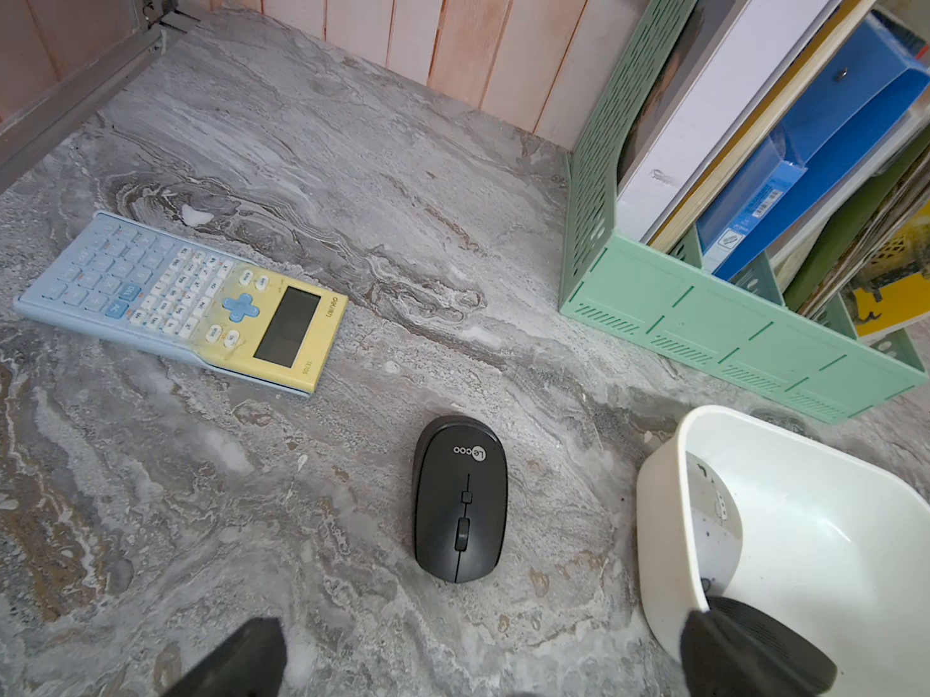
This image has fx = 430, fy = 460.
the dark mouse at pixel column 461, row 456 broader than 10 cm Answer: no
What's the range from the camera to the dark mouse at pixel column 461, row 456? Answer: Around 25.4 cm.
